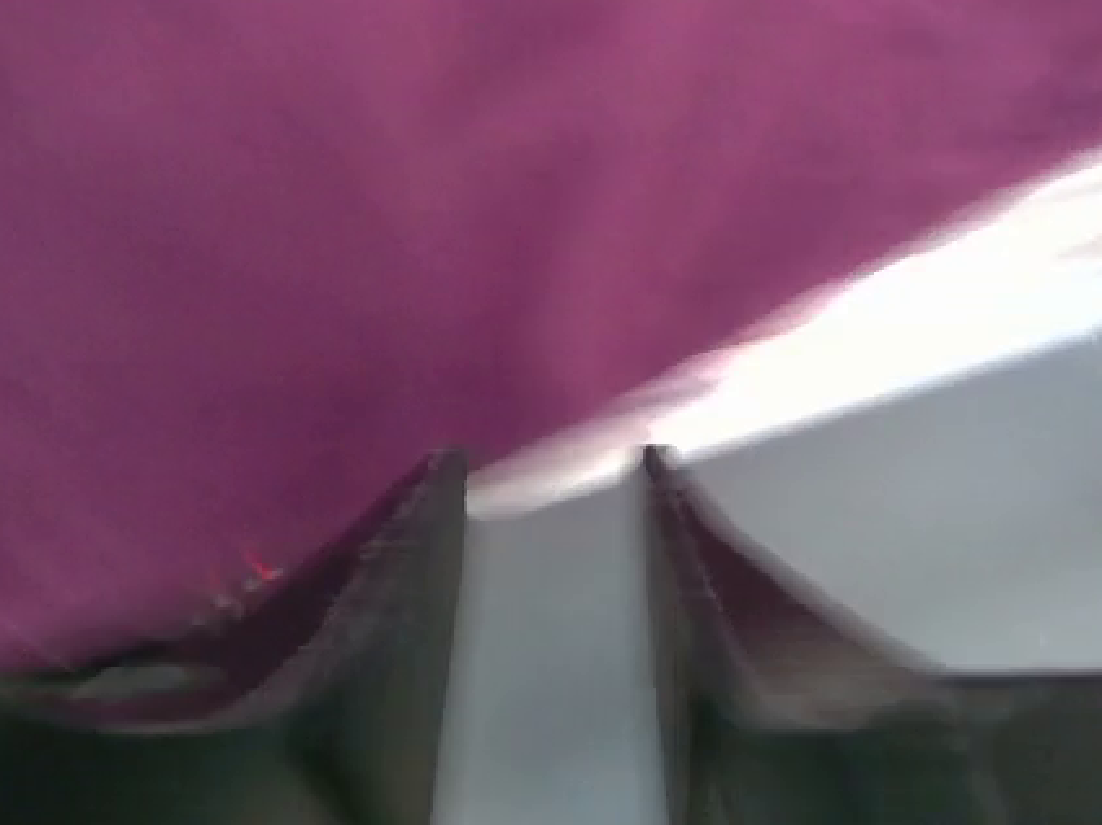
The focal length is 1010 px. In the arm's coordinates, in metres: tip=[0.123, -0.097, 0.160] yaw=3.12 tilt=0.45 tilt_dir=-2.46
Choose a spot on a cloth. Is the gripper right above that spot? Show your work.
Cloth: at (315, 66)
Spot straight below the gripper: (394, 124)
Error right in the image ≈ -0.017 m
Error up in the image ≈ 0.017 m
Image right, in the arm's axes = (cos(yaw), sin(yaw)) = (cos(3.12), sin(3.12)) = (-1.000, 0.022)
Image up, in the arm's axes = (-sin(yaw), cos(yaw)) = (-0.022, -1.000)
Move = error right × image right + error up × image up = -0.017 × (-1.000, 0.022) + 0.017 × (-0.022, -1.000) = (0.017, -0.017) m
New position = tip + move = (0.123, -0.097) + (0.017, -0.017) = (0.140, -0.114) m
Distance to move = √(0.017² + (-0.017)²) = 0.024 m
Lined up (within 0.02 m)? 0.024 ≥ 0.02, so no
